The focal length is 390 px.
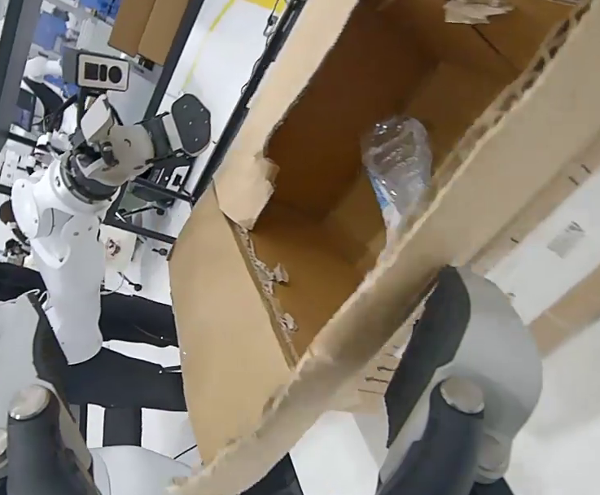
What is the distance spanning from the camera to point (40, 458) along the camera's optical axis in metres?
0.063

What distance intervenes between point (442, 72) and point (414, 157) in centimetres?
12.7

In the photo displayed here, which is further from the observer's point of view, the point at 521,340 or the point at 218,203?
the point at 218,203

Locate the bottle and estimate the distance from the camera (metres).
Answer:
(396,164), 0.379 metres

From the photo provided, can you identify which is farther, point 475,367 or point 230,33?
point 230,33

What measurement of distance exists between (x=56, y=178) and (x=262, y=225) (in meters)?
0.242

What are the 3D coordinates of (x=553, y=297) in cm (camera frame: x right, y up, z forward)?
(14.3, -2.9, 23.5)

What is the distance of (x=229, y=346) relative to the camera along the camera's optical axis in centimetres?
31.3

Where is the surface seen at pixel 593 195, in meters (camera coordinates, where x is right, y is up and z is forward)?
(0.131, 0.023, 0.184)

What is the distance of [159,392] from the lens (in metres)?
1.057

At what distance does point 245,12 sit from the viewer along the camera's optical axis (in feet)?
8.064

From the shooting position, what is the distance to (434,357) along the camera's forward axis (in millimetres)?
87

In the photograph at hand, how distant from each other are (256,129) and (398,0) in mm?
161

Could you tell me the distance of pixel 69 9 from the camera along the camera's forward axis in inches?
126.42

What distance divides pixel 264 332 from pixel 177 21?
813 mm

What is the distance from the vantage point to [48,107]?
185.1 cm

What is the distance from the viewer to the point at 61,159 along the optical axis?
0.393 m

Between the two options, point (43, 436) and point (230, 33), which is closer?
point (43, 436)
